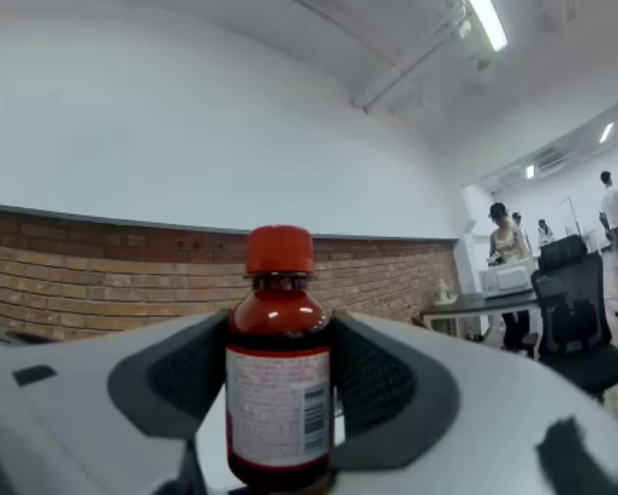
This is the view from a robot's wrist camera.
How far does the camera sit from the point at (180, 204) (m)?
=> It's 0.791 meters away.
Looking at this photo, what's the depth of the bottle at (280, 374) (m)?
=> That's 0.090 meters.
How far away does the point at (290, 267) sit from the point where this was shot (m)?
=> About 0.099 meters from the camera.
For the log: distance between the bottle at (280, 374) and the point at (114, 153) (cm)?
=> roughly 106.0 centimeters
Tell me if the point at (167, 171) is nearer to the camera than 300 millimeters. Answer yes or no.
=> no
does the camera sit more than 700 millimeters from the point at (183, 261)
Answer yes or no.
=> yes
